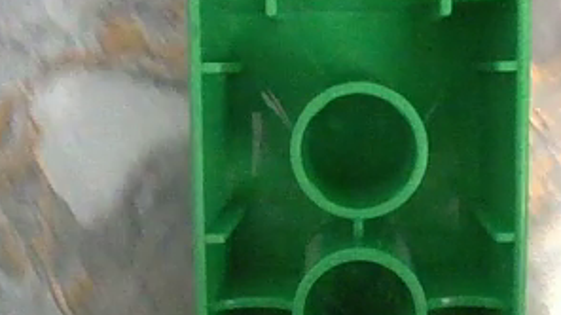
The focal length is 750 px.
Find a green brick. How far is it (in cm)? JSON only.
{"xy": [362, 109], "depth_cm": 8.2}
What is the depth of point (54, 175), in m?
0.095
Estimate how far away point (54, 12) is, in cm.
9.2
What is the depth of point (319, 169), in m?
0.081
